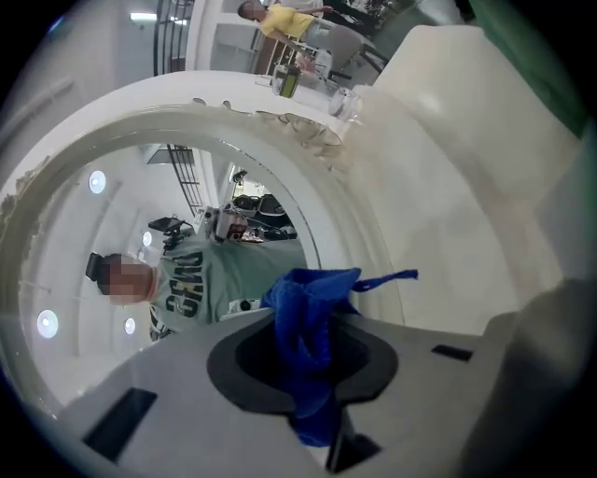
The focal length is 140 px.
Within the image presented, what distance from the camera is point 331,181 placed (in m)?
0.154

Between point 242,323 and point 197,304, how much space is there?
42.6 cm

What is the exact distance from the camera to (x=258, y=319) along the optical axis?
8.1 cm

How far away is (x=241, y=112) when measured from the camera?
7.19 inches

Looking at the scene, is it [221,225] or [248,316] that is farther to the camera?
[221,225]

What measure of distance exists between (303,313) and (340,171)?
0.194m

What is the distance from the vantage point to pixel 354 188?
18.7 cm

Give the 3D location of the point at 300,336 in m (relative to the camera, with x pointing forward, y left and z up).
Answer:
(0.074, -0.001, -0.059)

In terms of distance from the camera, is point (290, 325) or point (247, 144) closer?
point (290, 325)

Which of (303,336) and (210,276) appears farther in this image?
(210,276)

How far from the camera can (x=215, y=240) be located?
369 millimetres

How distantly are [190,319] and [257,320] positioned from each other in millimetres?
439

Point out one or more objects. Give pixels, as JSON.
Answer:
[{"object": "cloth", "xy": [300, 290]}, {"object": "mirror glass", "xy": [141, 272]}]

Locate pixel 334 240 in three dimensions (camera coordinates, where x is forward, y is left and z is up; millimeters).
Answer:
(130, -34, -3)

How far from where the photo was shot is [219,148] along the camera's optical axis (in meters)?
0.181

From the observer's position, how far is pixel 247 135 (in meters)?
0.155

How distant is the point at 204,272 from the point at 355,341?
48.7cm

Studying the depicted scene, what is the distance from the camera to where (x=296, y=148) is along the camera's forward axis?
0.159 m
